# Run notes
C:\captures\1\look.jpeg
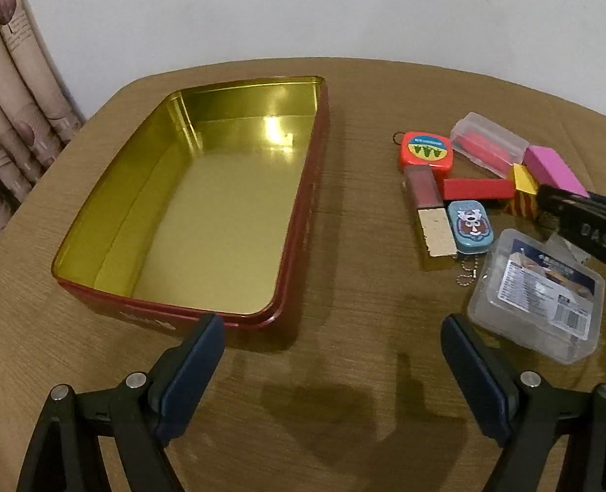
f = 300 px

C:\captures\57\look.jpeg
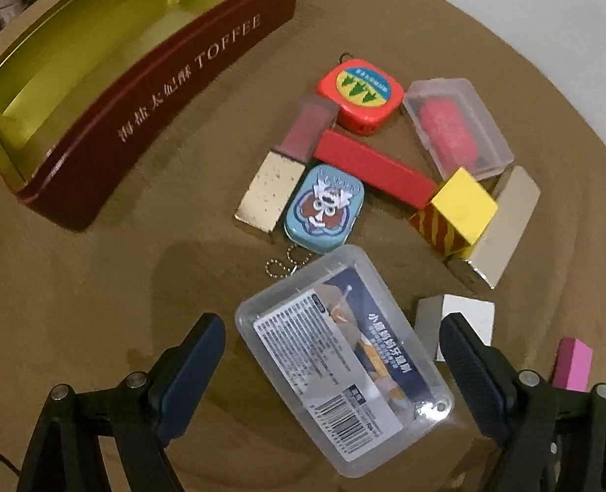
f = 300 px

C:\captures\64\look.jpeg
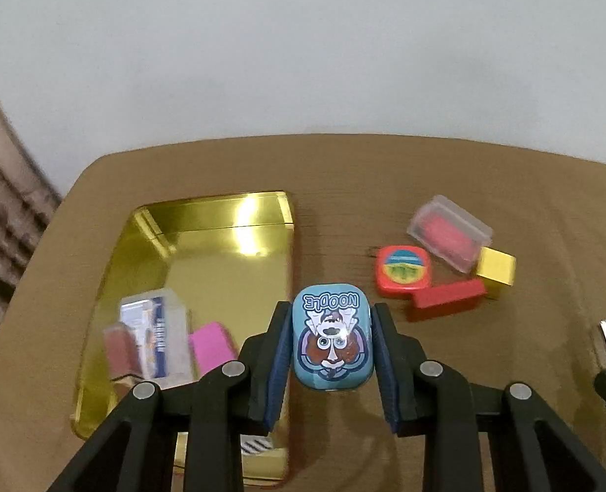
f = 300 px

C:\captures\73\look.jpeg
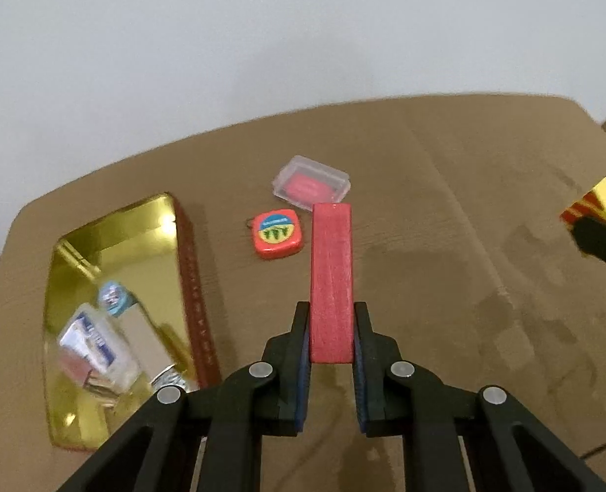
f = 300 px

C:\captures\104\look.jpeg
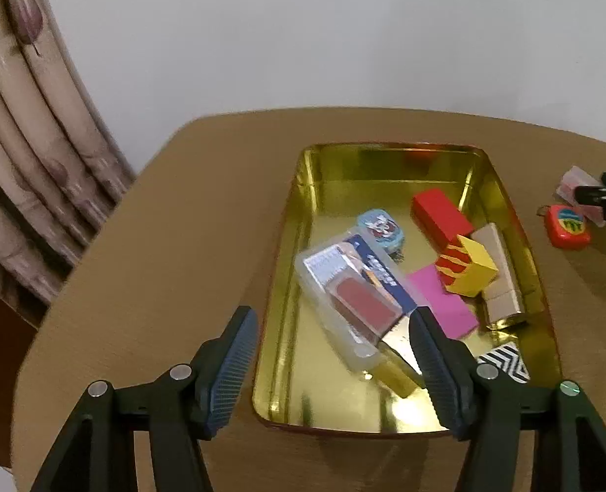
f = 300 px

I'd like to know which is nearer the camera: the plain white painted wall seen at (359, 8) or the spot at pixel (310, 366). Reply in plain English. The spot at pixel (310, 366).
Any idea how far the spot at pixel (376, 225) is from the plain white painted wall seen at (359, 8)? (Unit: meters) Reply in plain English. Somewhere around 0.303m.
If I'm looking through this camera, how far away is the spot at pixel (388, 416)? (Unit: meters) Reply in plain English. Its depth is about 0.179m.
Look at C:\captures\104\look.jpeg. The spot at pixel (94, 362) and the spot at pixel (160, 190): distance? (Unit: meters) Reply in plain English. Straight line: 0.240m.
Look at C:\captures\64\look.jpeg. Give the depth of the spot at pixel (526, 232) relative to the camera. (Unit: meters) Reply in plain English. Roughly 0.285m from the viewpoint.
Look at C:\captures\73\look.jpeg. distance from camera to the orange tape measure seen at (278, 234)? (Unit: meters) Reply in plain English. The depth is 0.287m.
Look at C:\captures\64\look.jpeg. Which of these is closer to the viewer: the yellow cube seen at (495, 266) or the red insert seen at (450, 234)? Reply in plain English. The yellow cube is closer to the camera.
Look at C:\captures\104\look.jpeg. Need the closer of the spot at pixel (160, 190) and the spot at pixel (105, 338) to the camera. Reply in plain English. That would be the spot at pixel (105, 338).
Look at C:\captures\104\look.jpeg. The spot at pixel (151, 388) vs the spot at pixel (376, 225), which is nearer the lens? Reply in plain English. The spot at pixel (151, 388) is the nearer one.
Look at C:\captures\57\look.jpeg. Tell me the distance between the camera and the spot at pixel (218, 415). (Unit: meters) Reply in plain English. About 0.137m from the camera.
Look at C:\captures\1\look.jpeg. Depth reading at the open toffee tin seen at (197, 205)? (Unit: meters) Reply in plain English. That's 0.249m.
